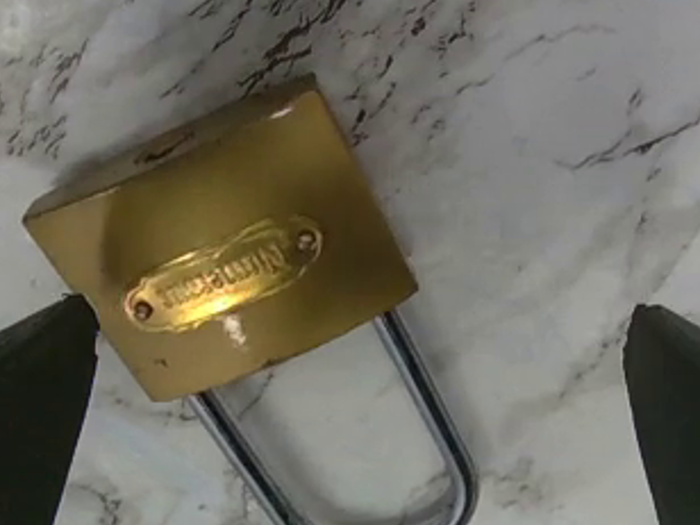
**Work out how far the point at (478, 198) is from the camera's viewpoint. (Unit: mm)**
Around 170 mm.

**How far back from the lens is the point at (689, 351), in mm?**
Around 117 mm.

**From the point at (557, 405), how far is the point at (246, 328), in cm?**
Around 7.5 cm.

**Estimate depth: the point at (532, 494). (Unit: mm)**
Around 211 mm.

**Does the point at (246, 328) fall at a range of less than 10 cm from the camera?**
No.

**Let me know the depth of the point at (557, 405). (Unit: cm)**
Around 19.7 cm.

